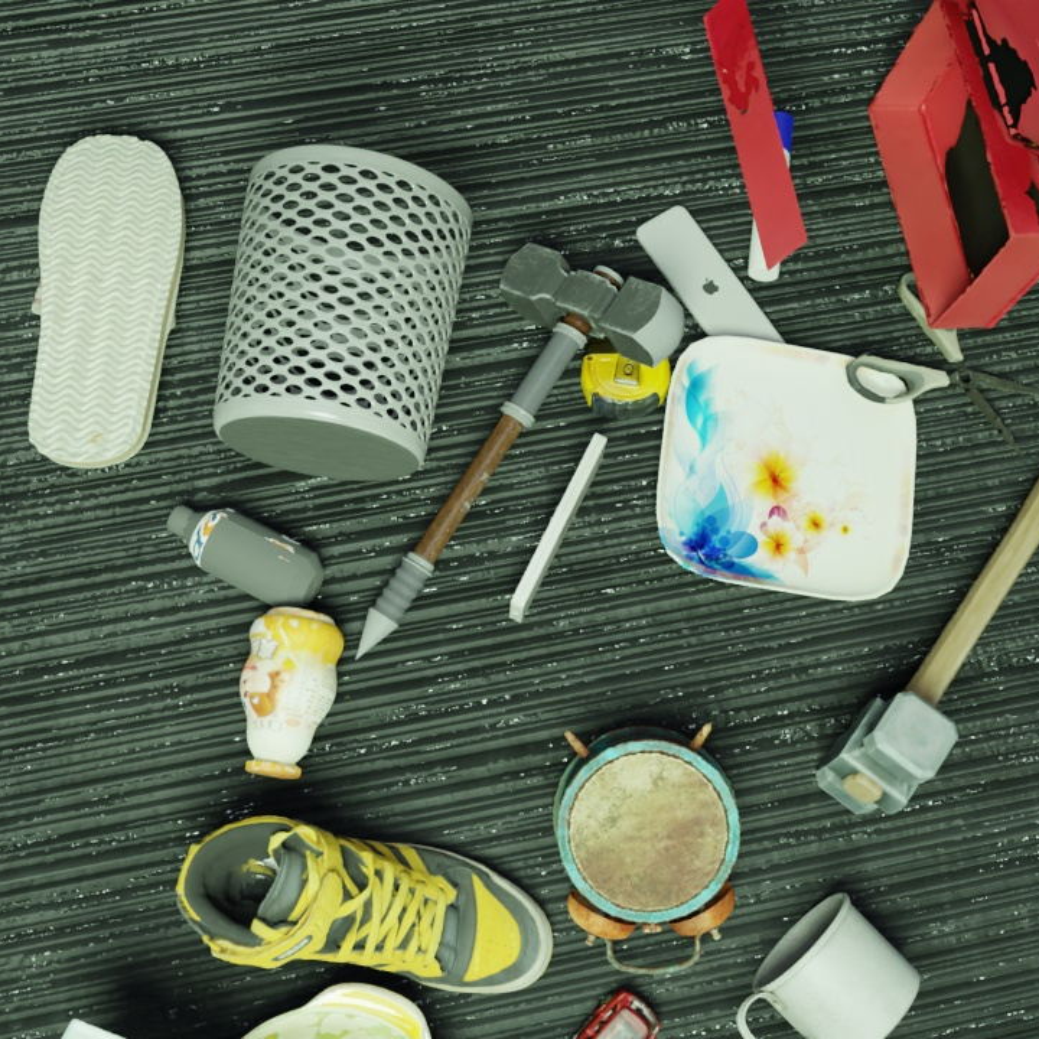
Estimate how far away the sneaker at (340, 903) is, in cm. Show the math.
Edges: (176, 881), (552, 929)
Physical size across the line of sight ≈ 23.2 cm
Apparent size = √((552 − 176)² + (929 − 881)²) = 379 px
Focal length ≈ 1320 px
Depth = focal length × physical size ÷ apparent size = 1320 × 23.2 ÷ 379 = 80.8 cm
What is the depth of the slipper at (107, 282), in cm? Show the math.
Edges: (115, 135), (94, 469)
Physical size across the line of sight ≈ 24.1 cm
Apparent size = √((115 − 94)² + (469 − 135)²) = 335 px
Depth = focal length × physical size ÷ apparent size = 1320 × 24.1 ÷ 335 = 95.0 cm
